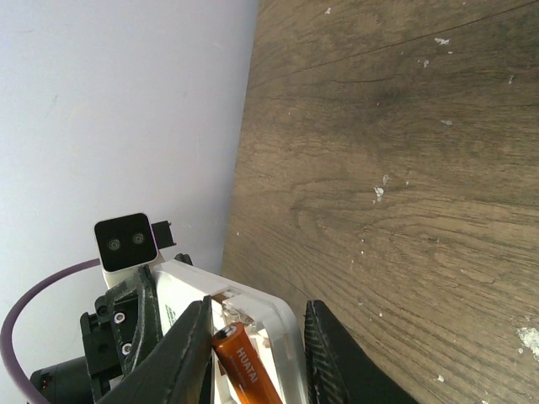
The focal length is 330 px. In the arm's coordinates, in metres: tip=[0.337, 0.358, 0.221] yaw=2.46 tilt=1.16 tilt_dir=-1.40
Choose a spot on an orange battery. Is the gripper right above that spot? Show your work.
Orange battery: pixel (240, 361)
Going straight down, the gripper lands at: (273, 320)
Gap right in the image ≈ 0.008 m (measured parallel to the ground, though from here the point appears left of the landing spot)
Gap up in the image ≈ -0.008 m
Image right, in the arm's axes = (cos(yaw), sin(yaw)) = (cos(2.46), sin(2.46)) = (-0.777, 0.630)
Image up, in the arm's axes = (-sin(yaw), cos(yaw)) = (-0.630, -0.777)
Move = gap right × image right + gap up × image up = 0.008 × (-0.777, 0.630) + (-0.008) × (-0.630, -0.777) = (-0.001, 0.011) m
Goal = tip + move = (0.337, 0.358) + (-0.001, 0.011) = (0.336, 0.369) m
Length of the move = √((-0.001)² + 0.011²) = 0.011 m
Lined up (within 0.02 m)? 0.011 < 0.02, so yes
